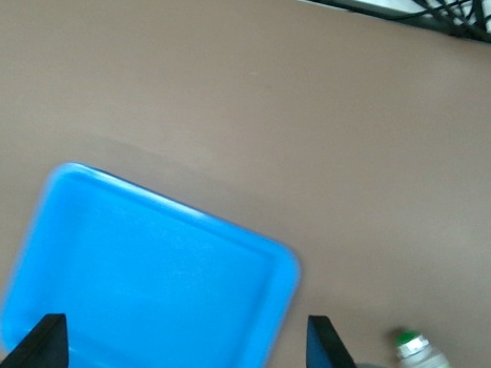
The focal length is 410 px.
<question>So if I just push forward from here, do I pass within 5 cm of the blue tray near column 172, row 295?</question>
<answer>no</answer>
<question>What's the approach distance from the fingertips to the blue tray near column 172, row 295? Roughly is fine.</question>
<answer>0.35 m</answer>
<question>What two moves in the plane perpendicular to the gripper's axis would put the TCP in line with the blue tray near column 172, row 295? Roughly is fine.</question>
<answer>0.04 m to the left; 0.11 m down</answer>
